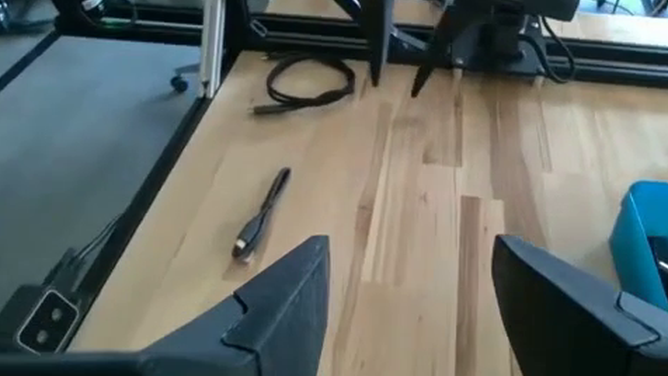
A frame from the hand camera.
Find the distance between the point at <178, 333> and the camera. Answer in inches. 2.5 inches
Guess how far the point at <163, 114> is from the lens. Answer in inches. 75.0 inches
When you look at this picture and think about how far things are from the camera, which would you say is nearer, the point at <385, 13> or the point at <581, 39>? The point at <385, 13>
